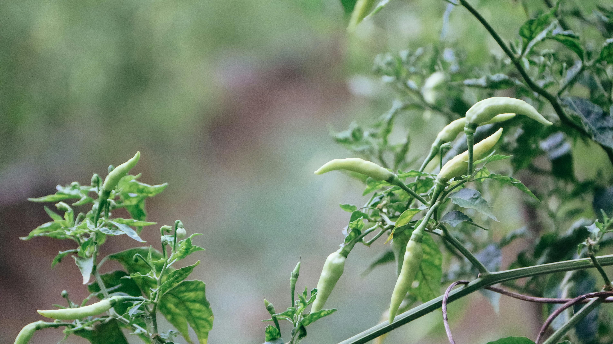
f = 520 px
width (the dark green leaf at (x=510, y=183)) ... 2.2 centimeters
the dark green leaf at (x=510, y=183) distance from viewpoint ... 26.0 centimeters
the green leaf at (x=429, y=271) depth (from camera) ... 32.9 centimeters
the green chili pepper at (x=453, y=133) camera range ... 29.3 centimeters
